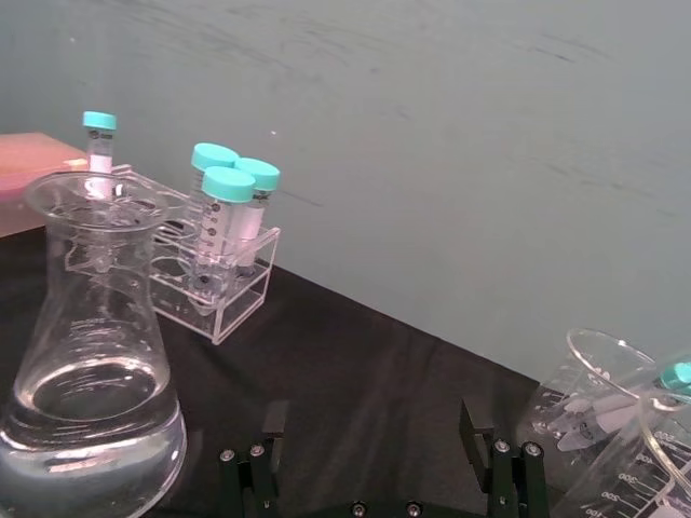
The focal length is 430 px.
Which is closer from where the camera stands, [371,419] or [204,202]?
[204,202]

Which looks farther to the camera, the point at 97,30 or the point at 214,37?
the point at 97,30

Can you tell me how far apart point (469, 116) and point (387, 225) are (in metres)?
0.206

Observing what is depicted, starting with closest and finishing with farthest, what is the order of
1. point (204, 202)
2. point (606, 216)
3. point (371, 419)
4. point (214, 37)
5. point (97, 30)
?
point (204, 202)
point (371, 419)
point (606, 216)
point (214, 37)
point (97, 30)

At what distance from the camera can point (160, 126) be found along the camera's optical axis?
75.4 centimetres

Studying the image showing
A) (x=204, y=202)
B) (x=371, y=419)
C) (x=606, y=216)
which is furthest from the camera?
(x=606, y=216)

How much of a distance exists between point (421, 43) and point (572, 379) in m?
0.481

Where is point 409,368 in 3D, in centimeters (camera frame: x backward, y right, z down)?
(-36.9, 5.6, 9.4)

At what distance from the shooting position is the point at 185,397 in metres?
0.276

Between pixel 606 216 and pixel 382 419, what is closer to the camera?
pixel 382 419

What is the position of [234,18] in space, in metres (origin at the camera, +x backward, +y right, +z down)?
(-0.643, -0.168, -0.368)

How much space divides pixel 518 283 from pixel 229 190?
53.3cm

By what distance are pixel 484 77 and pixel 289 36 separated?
0.289 meters

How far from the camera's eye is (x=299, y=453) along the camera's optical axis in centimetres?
27.0

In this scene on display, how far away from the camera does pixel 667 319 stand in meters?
0.625

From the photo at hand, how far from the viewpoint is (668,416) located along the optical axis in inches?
9.52

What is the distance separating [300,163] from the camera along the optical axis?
0.700 meters

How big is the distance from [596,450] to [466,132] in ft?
1.478

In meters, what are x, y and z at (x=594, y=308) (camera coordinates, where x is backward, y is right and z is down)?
(-0.650, 0.384, 0.074)

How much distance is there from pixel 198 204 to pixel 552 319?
0.583 metres

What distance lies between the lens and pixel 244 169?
0.306 metres

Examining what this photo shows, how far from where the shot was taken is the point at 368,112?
2.090 feet

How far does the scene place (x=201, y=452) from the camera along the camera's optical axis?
0.808ft
